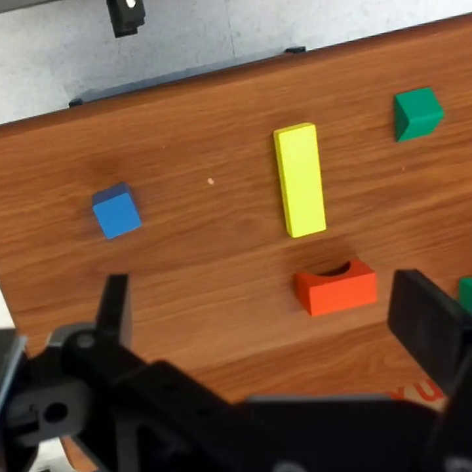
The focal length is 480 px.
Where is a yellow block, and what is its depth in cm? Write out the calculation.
Location: (295, 138)
Endpoints: (293, 126), (309, 233)
Size in pixels = sqrt((309 - 293)^2 + (233 - 126)^2) = 108 px
Real size ≈ 9.1 cm
Depth = focal length * real size / size in pixels = 480 * 9.1 / 108 = 40.4 cm
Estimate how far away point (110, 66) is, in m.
1.067
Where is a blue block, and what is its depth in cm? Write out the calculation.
Location: (115, 210)
Endpoints: (97, 218), (134, 203)
Size in pixels = sqrt((134 - 97)^2 + (218 - 203)^2) = 40 px
Real size ≈ 2.8 cm
Depth = focal length * real size / size in pixels = 480 * 2.8 / 40 = 33.6 cm
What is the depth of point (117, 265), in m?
0.409
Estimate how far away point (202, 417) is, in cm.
8.3
